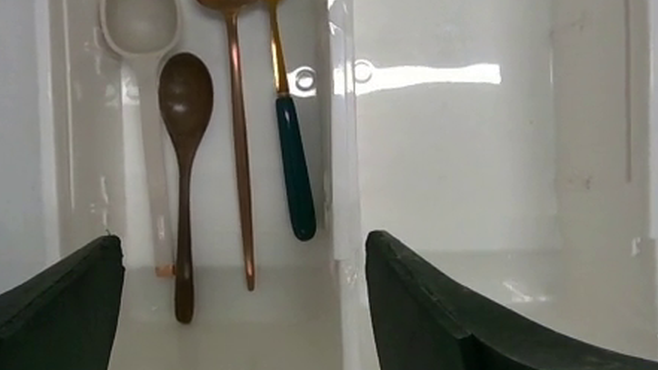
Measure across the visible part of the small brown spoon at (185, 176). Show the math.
True span ≈ 16.0 cm
Endpoints: (185, 52), (185, 323)
Apparent span = 323 - 52 = 271 px
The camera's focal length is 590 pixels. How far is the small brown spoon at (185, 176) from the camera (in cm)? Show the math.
Depth = focal length · true span / apparent span = 590 · 16.0 / 271 = 34.8 cm
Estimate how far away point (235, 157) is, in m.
0.35
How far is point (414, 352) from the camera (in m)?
0.10
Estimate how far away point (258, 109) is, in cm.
35.4
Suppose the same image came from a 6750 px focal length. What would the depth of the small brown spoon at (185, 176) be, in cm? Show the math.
Depth = focal length · true span / apparent span = 6750 · 16.0 / 271 = 398.5 cm
